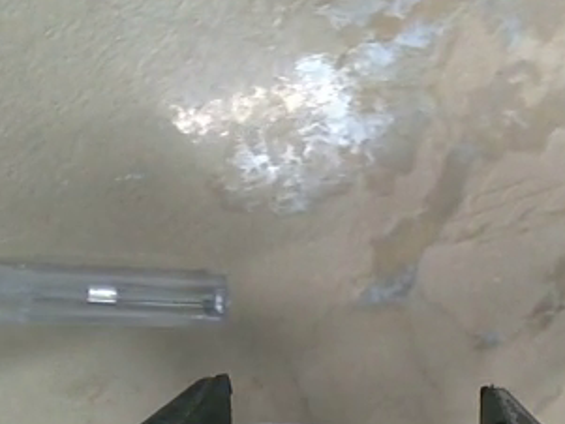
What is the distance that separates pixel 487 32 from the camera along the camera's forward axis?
0.632ft

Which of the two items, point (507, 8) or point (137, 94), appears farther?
point (507, 8)

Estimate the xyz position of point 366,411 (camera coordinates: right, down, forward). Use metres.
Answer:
(0.026, 0.062, 0.222)

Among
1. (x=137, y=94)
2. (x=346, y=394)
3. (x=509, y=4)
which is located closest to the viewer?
(x=137, y=94)

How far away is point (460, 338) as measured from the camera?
22.7 cm

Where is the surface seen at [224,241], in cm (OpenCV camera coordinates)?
(-1.4, 0.7, 18.3)

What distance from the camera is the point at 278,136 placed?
7.06 inches

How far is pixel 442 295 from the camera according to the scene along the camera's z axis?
0.218 m

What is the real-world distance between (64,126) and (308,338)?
0.279ft

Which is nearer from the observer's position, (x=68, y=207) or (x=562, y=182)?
(x=68, y=207)

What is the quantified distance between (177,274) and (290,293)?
1.24 inches

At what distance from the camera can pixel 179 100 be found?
16.8 centimetres

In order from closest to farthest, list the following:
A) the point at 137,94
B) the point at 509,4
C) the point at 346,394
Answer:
1. the point at 137,94
2. the point at 509,4
3. the point at 346,394

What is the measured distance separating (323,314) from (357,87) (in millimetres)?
62

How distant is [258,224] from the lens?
0.607ft

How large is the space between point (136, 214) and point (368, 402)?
96 millimetres

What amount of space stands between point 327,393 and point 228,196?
70 mm

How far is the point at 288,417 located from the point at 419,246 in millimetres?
62

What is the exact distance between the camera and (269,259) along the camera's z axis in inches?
7.47

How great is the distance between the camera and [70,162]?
163 mm

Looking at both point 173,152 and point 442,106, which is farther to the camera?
point 442,106

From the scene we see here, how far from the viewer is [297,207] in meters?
0.188

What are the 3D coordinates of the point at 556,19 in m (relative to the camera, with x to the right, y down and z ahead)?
(0.076, -0.054, 0.201)
